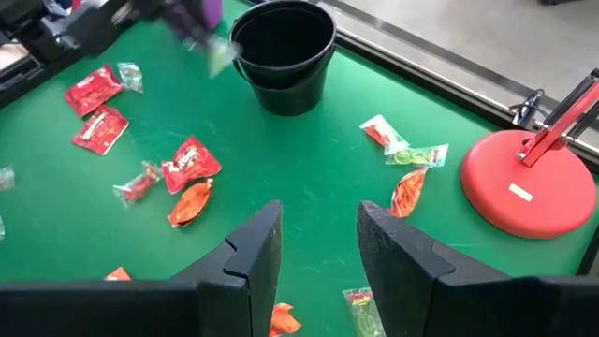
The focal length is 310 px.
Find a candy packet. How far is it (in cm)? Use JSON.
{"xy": [105, 126], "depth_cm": 50.0}
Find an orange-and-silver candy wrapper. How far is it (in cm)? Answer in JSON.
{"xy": [408, 190], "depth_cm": 38.6}
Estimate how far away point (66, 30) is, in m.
0.247
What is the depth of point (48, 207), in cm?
44.0
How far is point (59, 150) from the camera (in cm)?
49.1
